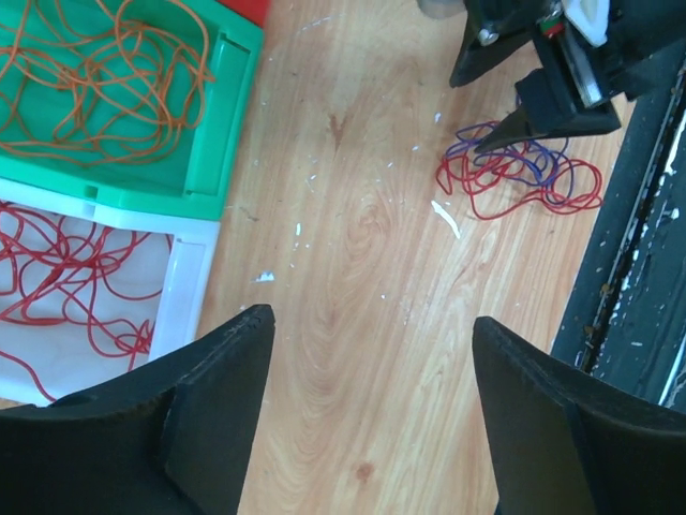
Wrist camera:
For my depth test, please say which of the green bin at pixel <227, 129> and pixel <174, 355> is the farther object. green bin at pixel <227, 129>
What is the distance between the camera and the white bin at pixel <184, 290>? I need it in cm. 29.9
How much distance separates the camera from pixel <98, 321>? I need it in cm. 33.5
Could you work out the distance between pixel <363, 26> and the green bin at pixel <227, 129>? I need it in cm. 11.8
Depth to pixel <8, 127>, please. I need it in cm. 31.2
